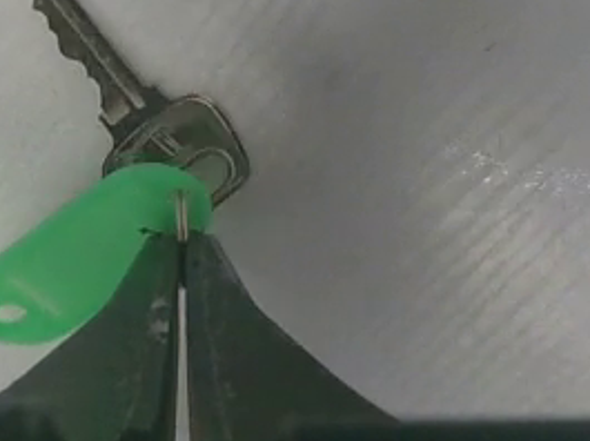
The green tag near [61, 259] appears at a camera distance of 14.7 centimeters.
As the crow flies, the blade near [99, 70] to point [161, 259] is 4.7 centimeters.
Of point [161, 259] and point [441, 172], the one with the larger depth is point [441, 172].
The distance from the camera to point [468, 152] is 15.7 centimeters.
